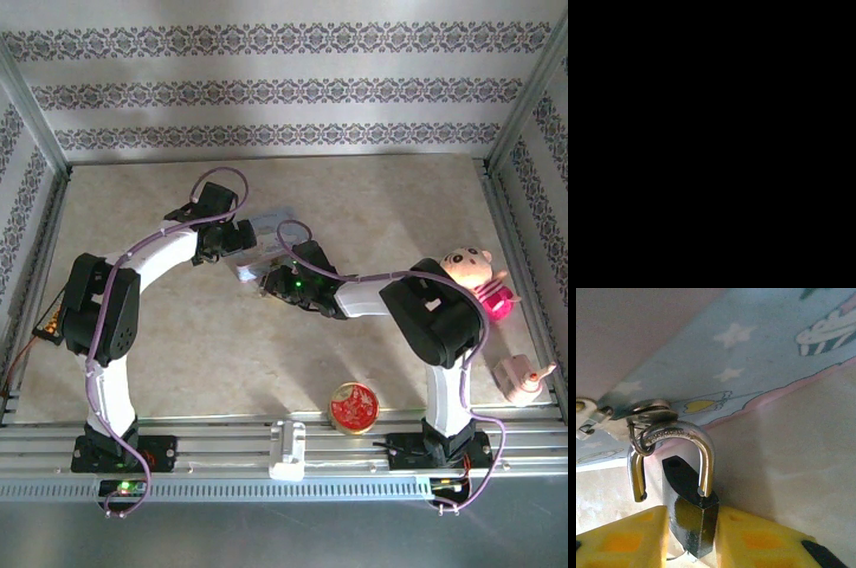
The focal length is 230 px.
[INFO] end-effector offset to the padlock @ (690, 512): Left by 0 mm, up by 10 mm and back by 7 mm
